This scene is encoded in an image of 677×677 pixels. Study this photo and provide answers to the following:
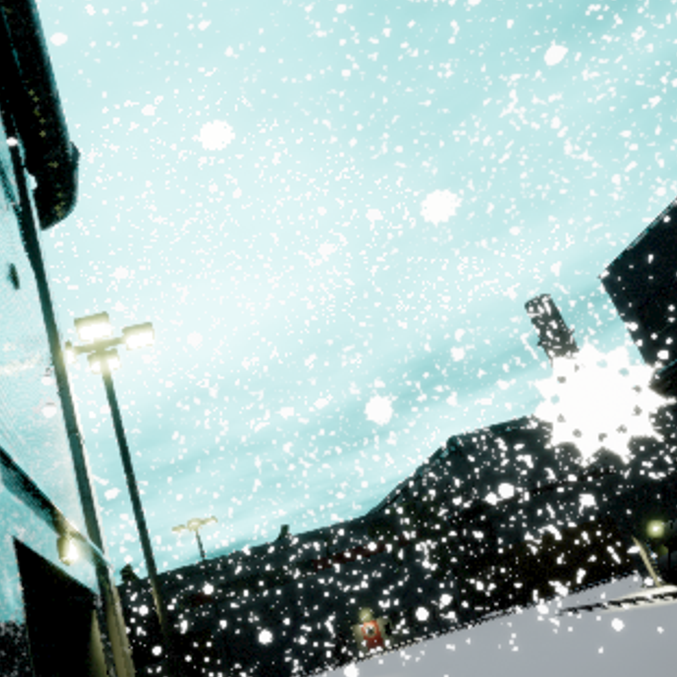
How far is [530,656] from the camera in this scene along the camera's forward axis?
27354 mm

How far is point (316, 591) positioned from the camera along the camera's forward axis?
5883 centimetres

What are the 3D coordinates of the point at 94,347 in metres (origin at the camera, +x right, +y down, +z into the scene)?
(-5.41, 0.21, 14.69)

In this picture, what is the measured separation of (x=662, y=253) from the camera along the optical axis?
111 feet

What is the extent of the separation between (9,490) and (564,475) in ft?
216

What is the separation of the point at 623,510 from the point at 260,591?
30.9 meters

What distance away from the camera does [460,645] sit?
1650 inches

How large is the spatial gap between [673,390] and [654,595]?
9.83 metres

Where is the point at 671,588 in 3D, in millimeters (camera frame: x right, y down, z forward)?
(15631, 12187, 35563)

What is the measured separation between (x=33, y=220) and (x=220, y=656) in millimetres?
49892

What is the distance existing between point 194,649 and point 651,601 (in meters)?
28.0

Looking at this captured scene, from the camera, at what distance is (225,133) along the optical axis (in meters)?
3.28

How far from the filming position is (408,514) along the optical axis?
63.1 meters

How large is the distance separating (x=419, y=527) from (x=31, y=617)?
2296 inches

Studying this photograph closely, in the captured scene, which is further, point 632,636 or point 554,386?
point 632,636

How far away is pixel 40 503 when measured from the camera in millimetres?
6975

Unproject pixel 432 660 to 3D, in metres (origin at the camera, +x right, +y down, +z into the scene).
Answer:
(4.76, 17.30, 37.30)

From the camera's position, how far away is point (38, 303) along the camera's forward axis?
12885 millimetres

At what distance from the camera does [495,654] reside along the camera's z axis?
3165 centimetres
